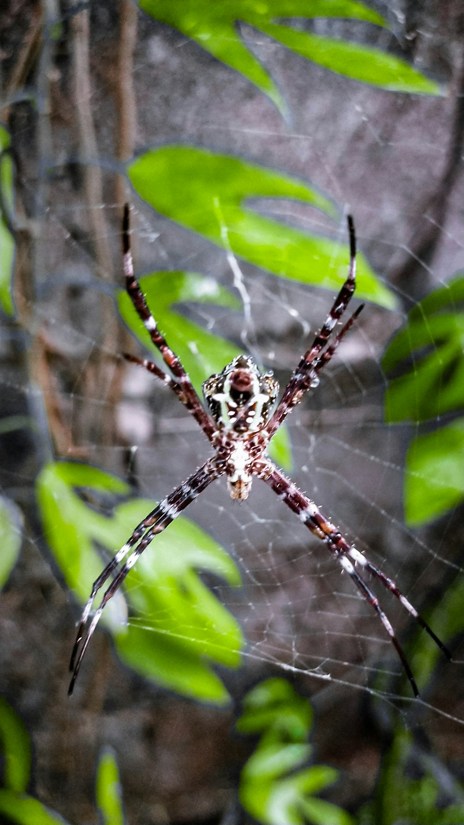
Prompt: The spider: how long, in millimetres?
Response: 60 millimeters.

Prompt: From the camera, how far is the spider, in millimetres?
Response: 63 millimeters.

